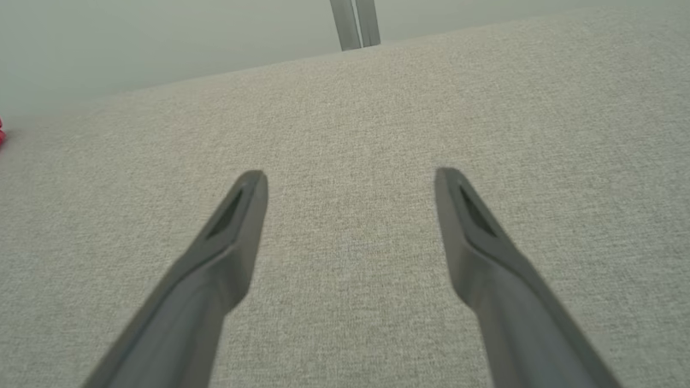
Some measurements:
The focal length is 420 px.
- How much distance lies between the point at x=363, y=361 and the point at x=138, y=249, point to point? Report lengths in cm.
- 16.5 cm.
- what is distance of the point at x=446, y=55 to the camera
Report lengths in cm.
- 39.4 cm.
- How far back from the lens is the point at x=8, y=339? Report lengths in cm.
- 24.8 cm.
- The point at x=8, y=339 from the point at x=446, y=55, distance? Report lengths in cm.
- 39.6 cm.
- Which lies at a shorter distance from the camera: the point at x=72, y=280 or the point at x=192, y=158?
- The point at x=72, y=280.
